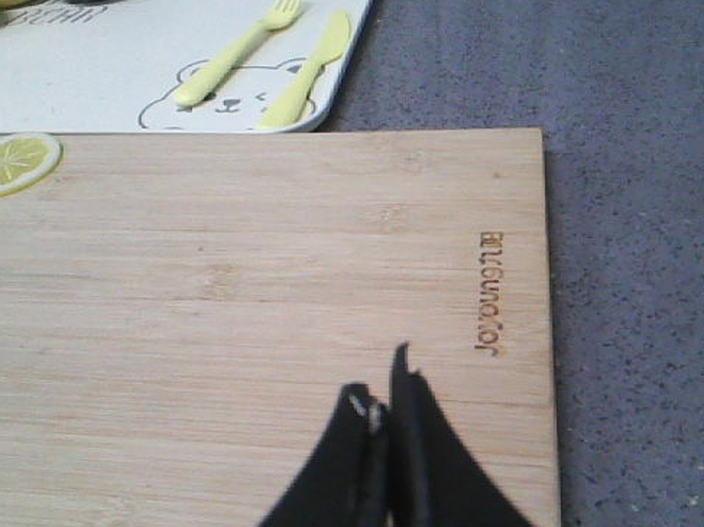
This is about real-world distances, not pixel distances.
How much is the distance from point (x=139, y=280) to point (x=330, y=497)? 0.258 metres.
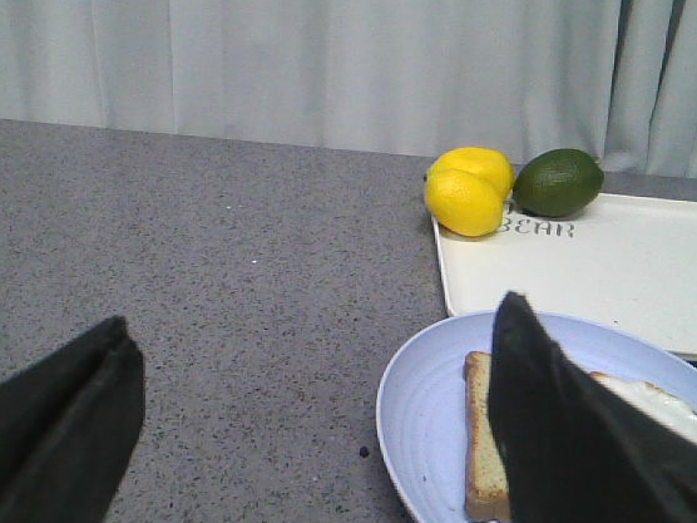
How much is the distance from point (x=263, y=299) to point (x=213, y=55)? 0.357 metres.
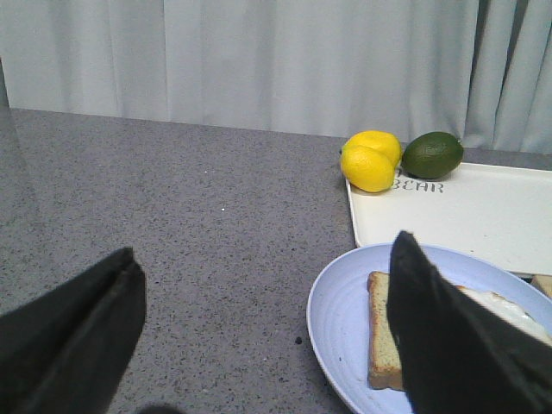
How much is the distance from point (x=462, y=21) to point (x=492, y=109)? 0.160 metres.
